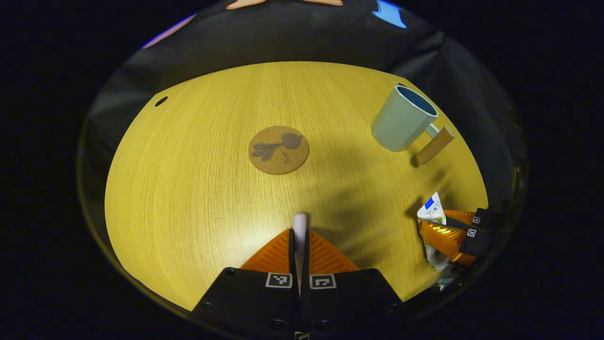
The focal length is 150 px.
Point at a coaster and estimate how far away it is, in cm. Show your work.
Pixel: (278, 149)
Edge pixels: (248, 150), (309, 150)
Apparent size = 309 - 248 = 61 px
Actual size ~ 8.9 cm
Depth = focal length * actual size / apparent size = 150 * 8.9 / 61 = 21.9 cm
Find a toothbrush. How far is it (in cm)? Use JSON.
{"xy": [300, 225], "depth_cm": 14.2}
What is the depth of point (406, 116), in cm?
15.1
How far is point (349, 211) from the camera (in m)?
0.175
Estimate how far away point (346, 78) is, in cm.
33.4
